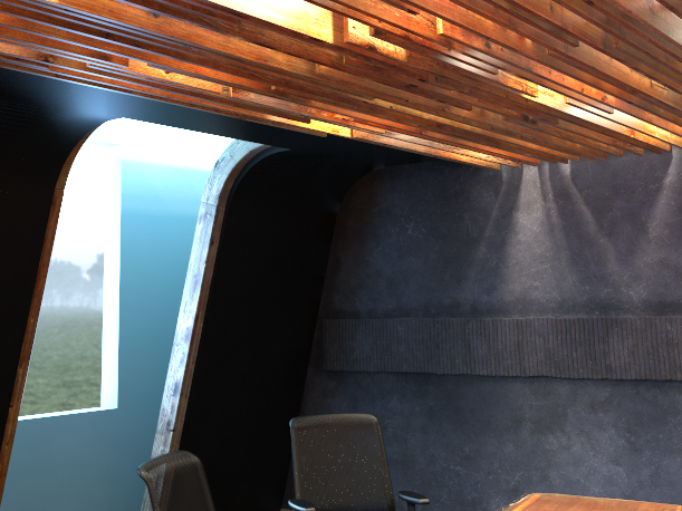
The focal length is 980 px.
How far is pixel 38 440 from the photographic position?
7.72 metres

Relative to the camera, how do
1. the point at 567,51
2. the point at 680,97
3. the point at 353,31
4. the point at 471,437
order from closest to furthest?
1. the point at 353,31
2. the point at 567,51
3. the point at 680,97
4. the point at 471,437

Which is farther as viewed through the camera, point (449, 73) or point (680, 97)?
point (680, 97)

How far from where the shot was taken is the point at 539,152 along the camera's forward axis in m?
7.32

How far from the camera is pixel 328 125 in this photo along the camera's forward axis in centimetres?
615

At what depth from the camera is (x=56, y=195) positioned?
6.42m

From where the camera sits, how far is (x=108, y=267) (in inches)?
336

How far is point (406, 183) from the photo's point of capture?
870 cm

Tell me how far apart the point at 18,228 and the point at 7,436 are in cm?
140

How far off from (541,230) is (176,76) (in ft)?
13.8

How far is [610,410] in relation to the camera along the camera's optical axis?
303 inches

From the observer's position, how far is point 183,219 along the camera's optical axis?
30.0 feet

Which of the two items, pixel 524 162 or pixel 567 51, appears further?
pixel 524 162

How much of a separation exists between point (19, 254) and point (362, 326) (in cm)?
352

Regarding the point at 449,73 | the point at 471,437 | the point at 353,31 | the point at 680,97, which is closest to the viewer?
the point at 353,31

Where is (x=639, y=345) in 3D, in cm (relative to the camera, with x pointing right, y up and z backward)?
(217, -63, -756)

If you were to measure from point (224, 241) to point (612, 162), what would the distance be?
3081 mm

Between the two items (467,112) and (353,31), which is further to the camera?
(467,112)

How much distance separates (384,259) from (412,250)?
291 mm

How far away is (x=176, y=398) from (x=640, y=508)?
3762mm

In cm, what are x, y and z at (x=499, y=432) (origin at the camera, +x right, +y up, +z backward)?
(124, -136, -819)

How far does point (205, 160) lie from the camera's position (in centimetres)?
944

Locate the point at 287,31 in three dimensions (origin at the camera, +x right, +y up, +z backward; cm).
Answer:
(-21, 89, -383)
